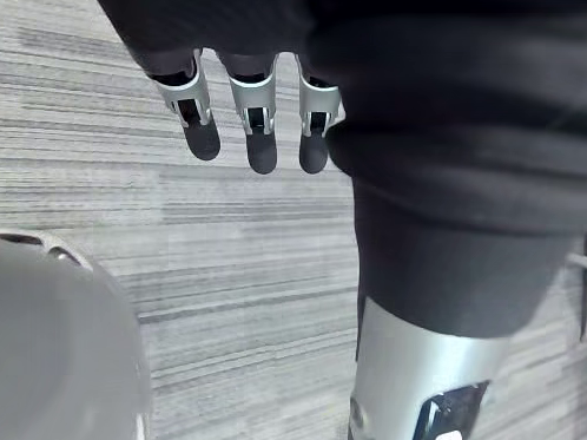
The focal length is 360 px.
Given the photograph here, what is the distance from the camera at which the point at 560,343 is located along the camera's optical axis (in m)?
0.996

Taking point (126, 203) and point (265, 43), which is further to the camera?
point (126, 203)

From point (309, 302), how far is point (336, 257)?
0.104 meters

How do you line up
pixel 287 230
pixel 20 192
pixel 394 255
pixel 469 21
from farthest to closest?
pixel 287 230, pixel 20 192, pixel 394 255, pixel 469 21

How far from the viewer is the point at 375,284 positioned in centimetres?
7.2

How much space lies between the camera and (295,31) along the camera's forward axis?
64mm

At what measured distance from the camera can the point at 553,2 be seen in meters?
0.037

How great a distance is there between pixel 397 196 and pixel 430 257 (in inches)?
0.50

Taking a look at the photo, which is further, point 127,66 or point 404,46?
point 127,66

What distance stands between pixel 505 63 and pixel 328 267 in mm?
668

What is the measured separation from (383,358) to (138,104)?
0.609 meters

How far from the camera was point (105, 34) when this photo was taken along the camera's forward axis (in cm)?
57.6

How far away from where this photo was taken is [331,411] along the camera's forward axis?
0.669 metres

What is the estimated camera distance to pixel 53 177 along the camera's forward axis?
1.742ft

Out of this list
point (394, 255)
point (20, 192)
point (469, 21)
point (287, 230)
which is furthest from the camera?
point (287, 230)

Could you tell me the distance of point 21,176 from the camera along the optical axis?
1.696 ft

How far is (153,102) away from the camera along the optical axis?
59.6 centimetres

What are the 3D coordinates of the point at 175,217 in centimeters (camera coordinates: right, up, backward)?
(-18.7, 0.4, -59.2)

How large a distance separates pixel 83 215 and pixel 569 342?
1.295 m

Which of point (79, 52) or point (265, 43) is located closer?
point (265, 43)

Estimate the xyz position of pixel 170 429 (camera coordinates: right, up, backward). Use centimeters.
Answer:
(-18.1, -31.2, -55.6)

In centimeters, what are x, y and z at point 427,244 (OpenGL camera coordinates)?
(2.3, -0.4, -6.0)
